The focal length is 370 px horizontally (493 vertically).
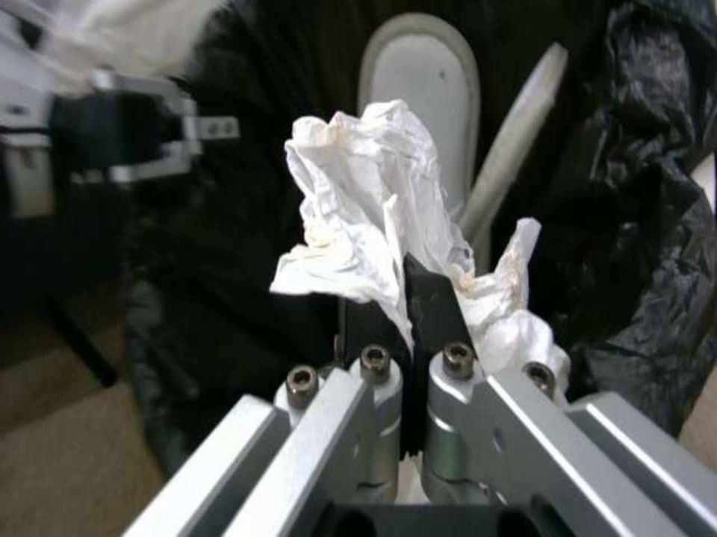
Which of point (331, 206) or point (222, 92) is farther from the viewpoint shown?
point (222, 92)

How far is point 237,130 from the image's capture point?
240 mm

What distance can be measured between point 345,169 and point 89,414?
2.433 feet

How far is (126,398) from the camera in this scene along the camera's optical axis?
634mm

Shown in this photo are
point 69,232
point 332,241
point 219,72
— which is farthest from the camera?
point 69,232

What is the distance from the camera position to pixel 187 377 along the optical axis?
199mm

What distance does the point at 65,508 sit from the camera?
1.795ft

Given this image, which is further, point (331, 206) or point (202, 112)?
point (202, 112)

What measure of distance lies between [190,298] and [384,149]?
14.7 centimetres

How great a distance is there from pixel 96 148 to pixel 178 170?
1.62 inches

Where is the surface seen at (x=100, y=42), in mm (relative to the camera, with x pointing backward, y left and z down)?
(-368, 270, -169)

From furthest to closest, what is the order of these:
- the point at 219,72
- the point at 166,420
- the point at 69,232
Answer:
the point at 69,232 → the point at 219,72 → the point at 166,420

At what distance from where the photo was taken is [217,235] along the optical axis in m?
0.232

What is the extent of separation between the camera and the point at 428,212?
148mm

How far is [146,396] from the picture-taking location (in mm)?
186

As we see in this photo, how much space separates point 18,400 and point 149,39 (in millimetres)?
660

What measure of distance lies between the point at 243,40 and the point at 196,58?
0.099ft

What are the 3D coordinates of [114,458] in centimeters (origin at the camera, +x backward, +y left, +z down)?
(-56.8, 39.8, 23.7)

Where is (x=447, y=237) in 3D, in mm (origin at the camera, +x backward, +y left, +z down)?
(-151, -35, -8)

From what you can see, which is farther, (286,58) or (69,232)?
(69,232)

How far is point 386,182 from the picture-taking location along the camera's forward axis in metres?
0.141

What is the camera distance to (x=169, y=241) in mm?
216

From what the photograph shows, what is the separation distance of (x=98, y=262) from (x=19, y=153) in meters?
0.443
